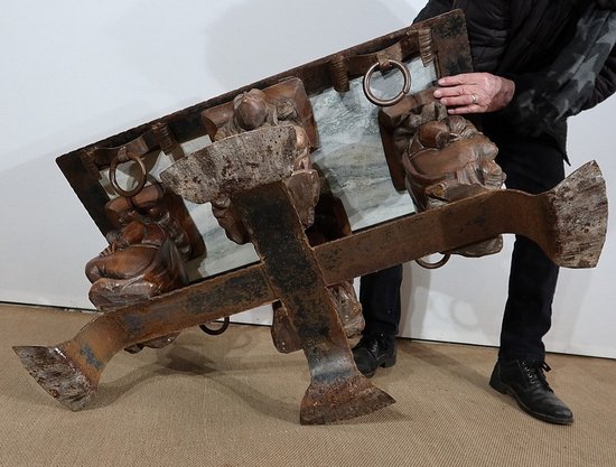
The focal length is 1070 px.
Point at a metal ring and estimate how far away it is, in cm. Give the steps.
Position in the image: (399, 94)
Edges: (365, 94), (410, 73)
Size in the image = sqrt((410 - 365)**2 + (94 - 73)**2) = 50 px
True size ~ 12.6 cm
Distance = focal length * true size / size in the image = 1070 * 12.6 / 50 = 269.6 cm
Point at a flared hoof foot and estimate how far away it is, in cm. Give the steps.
Position in the image: (342, 400)
Edges: (300, 409), (390, 395)
Size in the image = sqrt((390 - 300)**2 + (409 - 395)**2) = 91 px
True size ~ 23.9 cm
Distance = focal length * true size / size in the image = 1070 * 23.9 / 91 = 281.0 cm
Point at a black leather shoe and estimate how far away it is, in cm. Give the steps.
Position in the image: (530, 390)
Edges: (496, 362), (571, 422)
Size in the image = sqrt((571 - 496)**2 + (422 - 362)**2) = 96 px
True size ~ 28.5 cm
Distance = focal length * true size / size in the image = 1070 * 28.5 / 96 = 317.7 cm
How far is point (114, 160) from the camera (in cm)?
295.3
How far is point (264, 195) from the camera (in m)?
2.586
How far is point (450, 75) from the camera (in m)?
2.873
